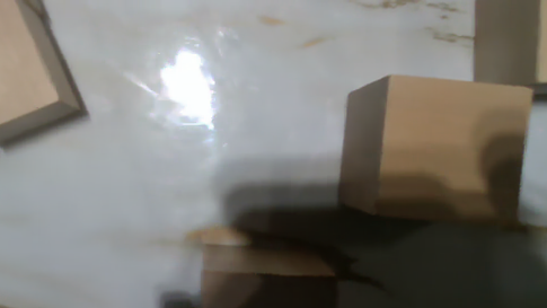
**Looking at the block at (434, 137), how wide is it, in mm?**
78

